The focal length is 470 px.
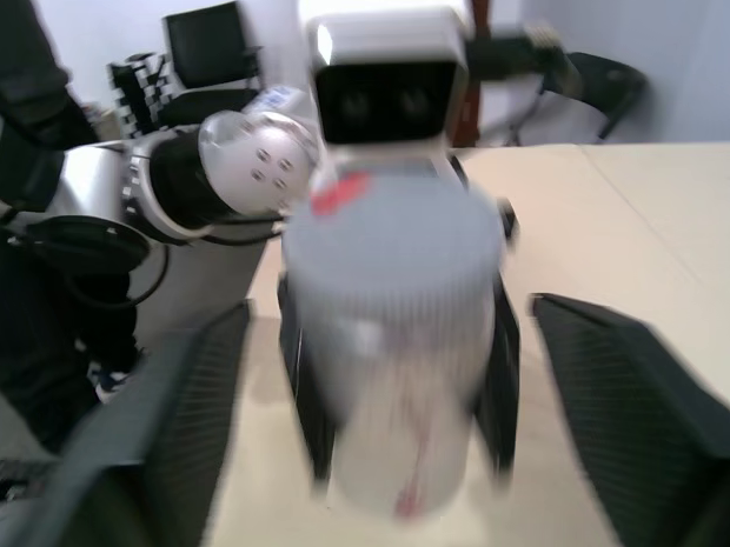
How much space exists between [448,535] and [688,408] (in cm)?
18.3

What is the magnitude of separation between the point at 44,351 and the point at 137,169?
2.745 feet

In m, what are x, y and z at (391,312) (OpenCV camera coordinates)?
(0.004, 0.006, 0.076)

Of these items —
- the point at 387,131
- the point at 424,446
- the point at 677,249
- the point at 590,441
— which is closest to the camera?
the point at 590,441

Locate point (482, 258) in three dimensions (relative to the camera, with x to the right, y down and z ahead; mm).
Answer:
(21, -3, 83)

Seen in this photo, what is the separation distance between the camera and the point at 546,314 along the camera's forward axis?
0.09m

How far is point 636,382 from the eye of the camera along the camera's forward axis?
0.07 m

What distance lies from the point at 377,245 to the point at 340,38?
59 mm

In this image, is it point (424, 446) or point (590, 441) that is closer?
point (590, 441)

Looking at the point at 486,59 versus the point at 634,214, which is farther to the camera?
the point at 634,214

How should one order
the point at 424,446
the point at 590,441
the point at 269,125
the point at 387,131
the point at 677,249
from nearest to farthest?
1. the point at 590,441
2. the point at 424,446
3. the point at 387,131
4. the point at 269,125
5. the point at 677,249

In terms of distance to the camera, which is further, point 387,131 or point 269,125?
point 269,125

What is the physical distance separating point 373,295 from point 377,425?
0.121 ft

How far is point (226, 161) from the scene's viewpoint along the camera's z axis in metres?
0.23

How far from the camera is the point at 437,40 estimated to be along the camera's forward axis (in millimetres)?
111

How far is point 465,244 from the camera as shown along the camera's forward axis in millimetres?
85

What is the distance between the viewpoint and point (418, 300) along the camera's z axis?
76mm

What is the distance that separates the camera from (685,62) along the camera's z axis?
881 mm

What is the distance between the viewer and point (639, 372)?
0.07 meters

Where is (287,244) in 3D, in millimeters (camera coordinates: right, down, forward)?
(-15, -6, 91)

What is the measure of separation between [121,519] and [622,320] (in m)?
0.08

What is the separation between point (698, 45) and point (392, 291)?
1.07 m

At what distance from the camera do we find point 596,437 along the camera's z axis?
0.08m
